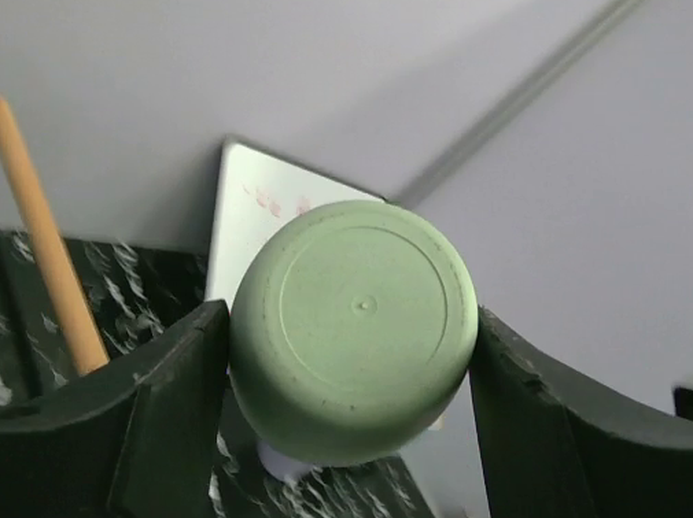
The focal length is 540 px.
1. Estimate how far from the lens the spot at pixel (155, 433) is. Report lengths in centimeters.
The camera is 8.8 centimeters from the spot at pixel (155, 433).
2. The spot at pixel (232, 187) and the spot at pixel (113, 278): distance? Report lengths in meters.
Approximately 0.189 meters.
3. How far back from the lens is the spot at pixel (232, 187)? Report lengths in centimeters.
67.4 centimeters from the camera.
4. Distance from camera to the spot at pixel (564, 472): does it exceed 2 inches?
Yes
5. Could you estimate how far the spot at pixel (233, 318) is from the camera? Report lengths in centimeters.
Around 12.2 centimeters.
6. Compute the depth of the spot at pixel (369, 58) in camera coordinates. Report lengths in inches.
26.4 inches.
